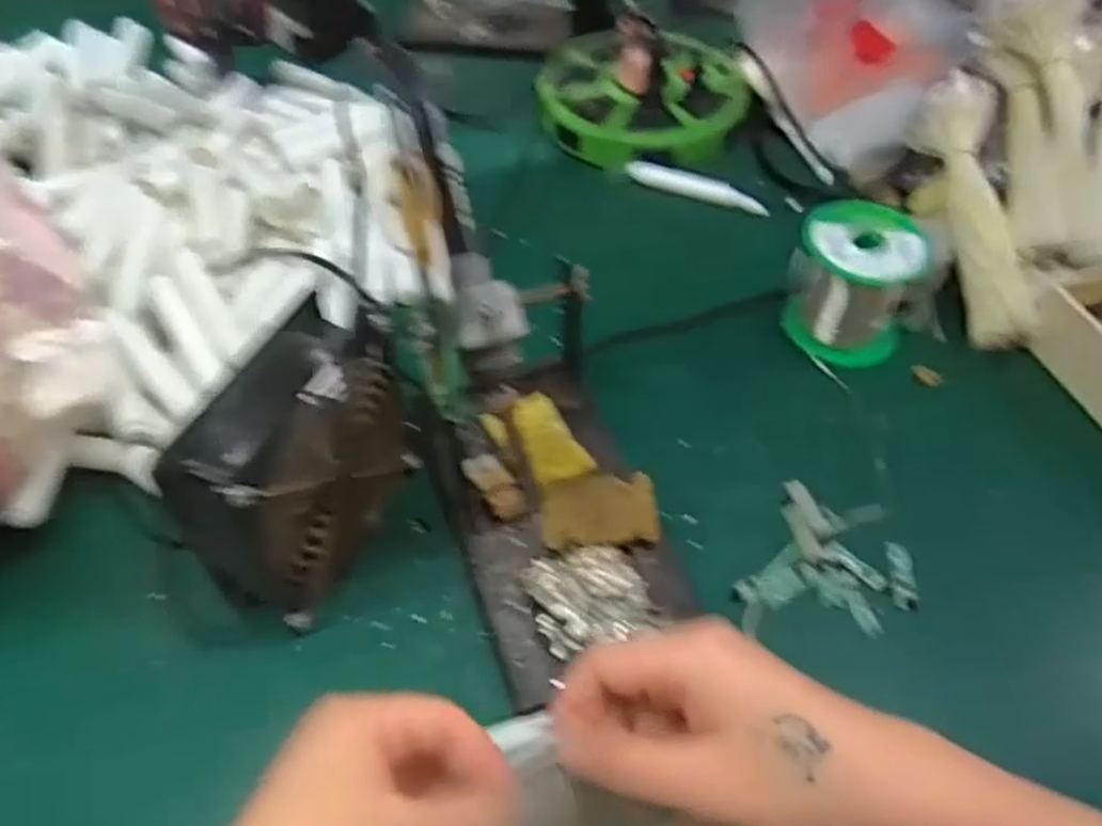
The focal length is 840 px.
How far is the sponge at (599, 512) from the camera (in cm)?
43.3
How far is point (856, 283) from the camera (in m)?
0.489
